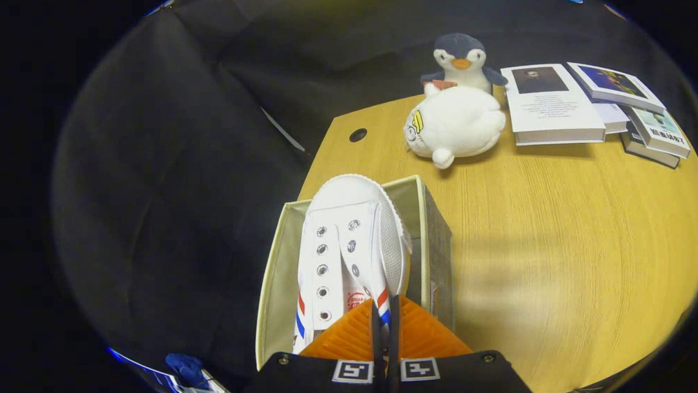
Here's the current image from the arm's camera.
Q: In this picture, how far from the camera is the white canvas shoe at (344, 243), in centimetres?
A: 16
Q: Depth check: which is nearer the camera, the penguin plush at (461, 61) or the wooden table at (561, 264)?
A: wooden table
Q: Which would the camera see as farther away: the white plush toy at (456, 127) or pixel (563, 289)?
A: white plush toy at (456, 127)
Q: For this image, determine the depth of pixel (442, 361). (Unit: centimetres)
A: 6
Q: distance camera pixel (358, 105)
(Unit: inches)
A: 31
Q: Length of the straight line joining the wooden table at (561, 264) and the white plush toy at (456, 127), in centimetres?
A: 30
